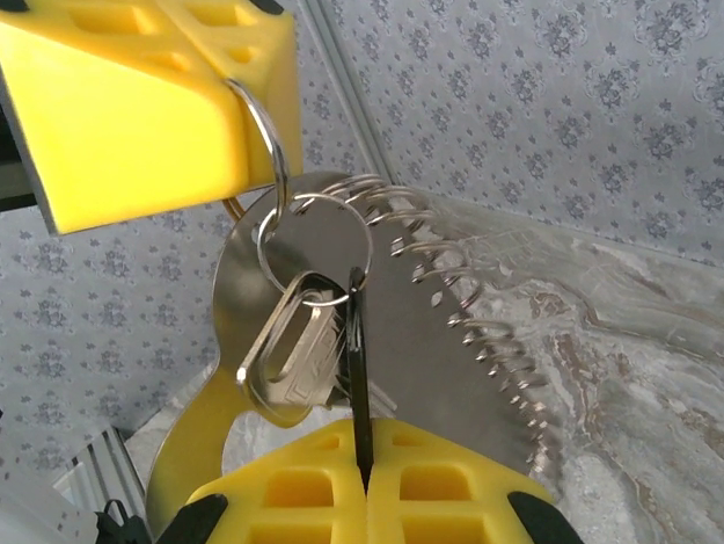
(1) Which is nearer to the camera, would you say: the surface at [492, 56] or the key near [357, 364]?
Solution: Should be the key near [357, 364].
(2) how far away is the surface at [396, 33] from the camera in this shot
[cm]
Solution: Looks like 71.6 cm.
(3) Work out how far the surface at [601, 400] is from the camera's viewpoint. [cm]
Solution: Looks like 51.0 cm.
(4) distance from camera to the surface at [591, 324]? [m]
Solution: It's about 0.582 m away.
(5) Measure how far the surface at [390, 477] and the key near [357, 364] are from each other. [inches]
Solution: ~0.7 in
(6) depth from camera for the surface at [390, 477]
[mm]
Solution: The surface at [390, 477] sits about 69 mm away.
